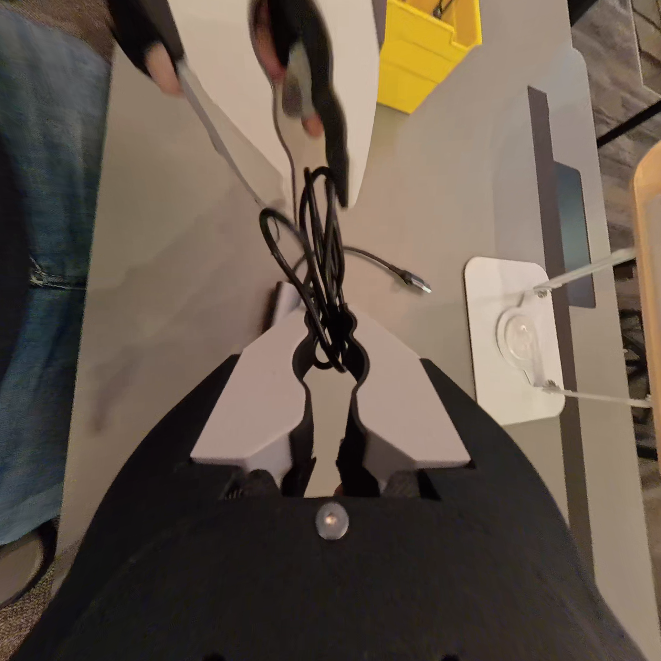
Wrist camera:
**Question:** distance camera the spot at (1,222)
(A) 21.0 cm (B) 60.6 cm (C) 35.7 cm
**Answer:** A

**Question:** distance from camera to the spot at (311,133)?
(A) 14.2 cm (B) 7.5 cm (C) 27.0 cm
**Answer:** A

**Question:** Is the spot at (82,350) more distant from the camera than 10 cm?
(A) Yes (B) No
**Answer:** A

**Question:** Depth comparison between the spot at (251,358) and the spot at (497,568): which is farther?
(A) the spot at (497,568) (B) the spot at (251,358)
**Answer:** B

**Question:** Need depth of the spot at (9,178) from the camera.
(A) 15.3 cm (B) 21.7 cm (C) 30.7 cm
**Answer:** B

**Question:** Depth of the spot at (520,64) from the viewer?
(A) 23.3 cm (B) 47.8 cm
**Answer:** B

